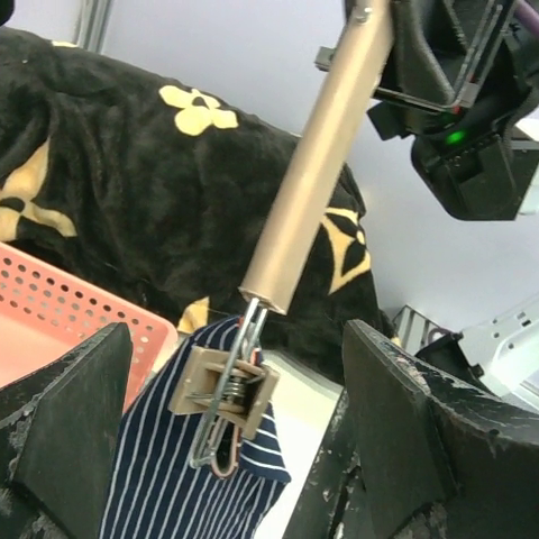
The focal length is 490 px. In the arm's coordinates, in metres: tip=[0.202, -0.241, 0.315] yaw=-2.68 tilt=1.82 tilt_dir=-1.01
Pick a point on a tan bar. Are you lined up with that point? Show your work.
Tan bar: pixel (365, 44)
Going straight down, the gripper lands at: (235, 331)
Gap right in the picture ≈ 0.014 m
Gap up in the picture ≈ 0.060 m
Picture right, in the arm's axes = (cos(yaw), sin(yaw)) = (cos(-2.68), sin(-2.68)) = (-0.895, -0.445)
Picture up, in the arm's axes = (-sin(yaw), cos(yaw)) = (0.445, -0.895)
Move = gap right × picture right + gap up × picture up = 0.014 × (-0.895, -0.445) + 0.060 × (0.445, -0.895) = (0.014, -0.060) m
Goal = tip + move = (0.202, -0.241) + (0.014, -0.060) = (0.216, -0.301) m
Distance to move = √(0.014² + (-0.060)²) = 0.062 m
Lined up (within 0.02 m)? 0.062 ≥ 0.02, so no
